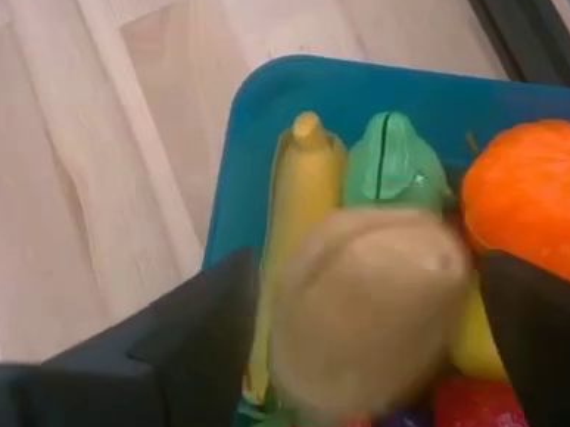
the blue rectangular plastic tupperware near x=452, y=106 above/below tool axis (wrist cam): up by 1.3 in
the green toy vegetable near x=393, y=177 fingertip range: 1.4 in
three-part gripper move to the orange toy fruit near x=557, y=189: right by 2.0 in, up by 0.6 in, forward by 0.8 in
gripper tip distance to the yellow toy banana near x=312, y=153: 2.1 in
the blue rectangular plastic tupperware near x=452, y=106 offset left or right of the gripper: right by 1.0 in
